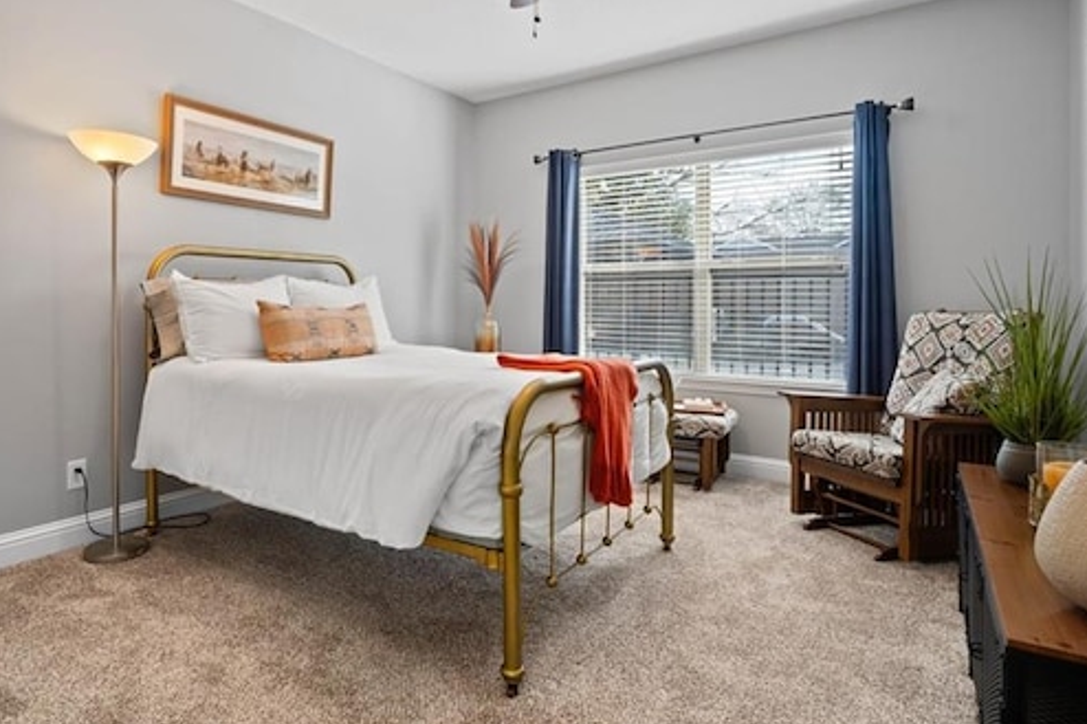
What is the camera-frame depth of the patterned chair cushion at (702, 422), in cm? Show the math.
Opposite edges: (673, 424), (738, 420)
Physical size across the view: about 36.6 cm
Apparent size = sqrt((738 - 673)^2 + (424 - 420)^2) = 65 px
Focal length: about 650 px
Distance from the camera = focal length * physical size / apparent size = 650 * 36.6 / 65 = 366.0 cm
